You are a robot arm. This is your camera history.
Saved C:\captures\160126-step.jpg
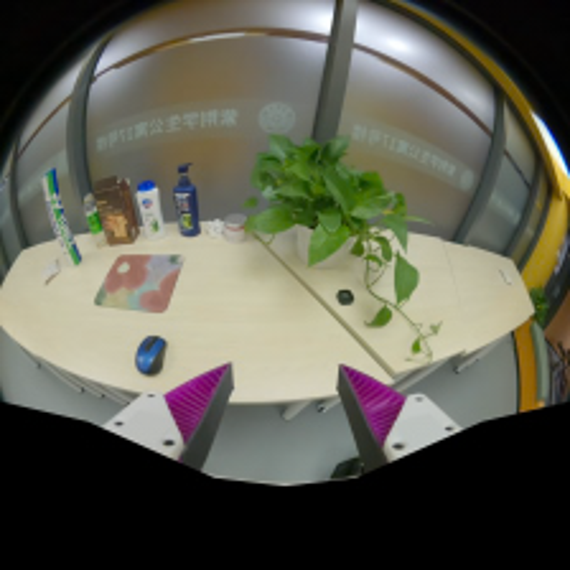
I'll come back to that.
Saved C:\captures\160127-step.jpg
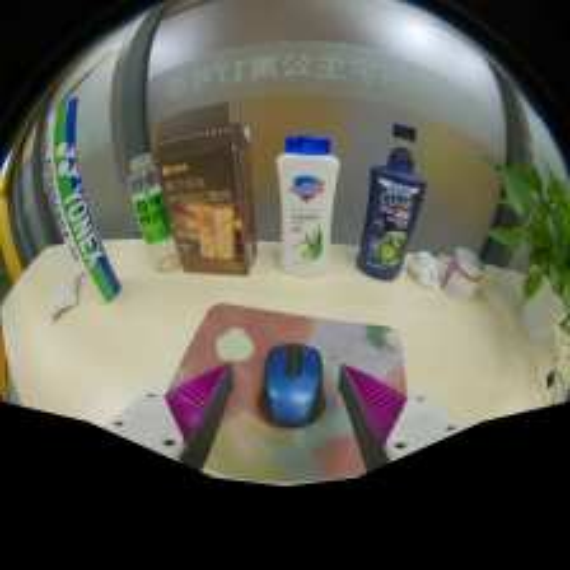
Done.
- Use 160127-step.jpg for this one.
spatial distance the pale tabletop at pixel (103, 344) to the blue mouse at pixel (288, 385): 0.28 m.
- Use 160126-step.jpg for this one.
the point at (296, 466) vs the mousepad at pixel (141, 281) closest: The mousepad at pixel (141, 281).
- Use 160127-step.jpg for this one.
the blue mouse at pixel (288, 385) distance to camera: 0.18 m.
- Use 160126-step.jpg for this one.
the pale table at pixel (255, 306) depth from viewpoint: 0.52 m.
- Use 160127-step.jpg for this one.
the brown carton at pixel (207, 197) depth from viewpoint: 0.26 m.
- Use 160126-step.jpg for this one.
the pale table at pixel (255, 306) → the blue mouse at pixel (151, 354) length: 0.27 m.
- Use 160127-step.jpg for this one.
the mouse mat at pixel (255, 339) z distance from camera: 0.26 m.
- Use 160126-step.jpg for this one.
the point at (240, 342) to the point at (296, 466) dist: 0.86 m.
